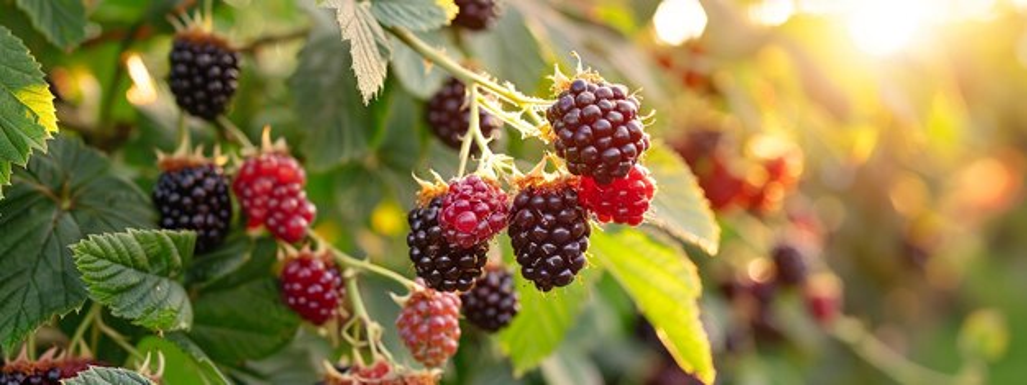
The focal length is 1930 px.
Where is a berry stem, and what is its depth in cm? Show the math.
Pixel: (461, 69)
Opposite edges: (386, 28), (550, 104)
Apparent span = √((550 − 386)² + (104 − 28)²) = 181 px
True span ≈ 4.3 cm
Depth = focal length × true span / apparent span = 1930 × 4.3 / 181 = 45.9 cm
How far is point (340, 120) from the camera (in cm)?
53.9
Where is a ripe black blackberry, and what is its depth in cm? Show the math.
Pixel: (548, 233)
Opposite edges: (547, 182), (552, 287)
Apparent span = √((552 − 547)² + (287 − 182)²) = 105 px
True span ≈ 2.3 cm
Depth = focal length × true span / apparent span = 1930 × 2.3 / 105 = 42.3 cm
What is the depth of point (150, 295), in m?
0.443
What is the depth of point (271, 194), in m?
0.480
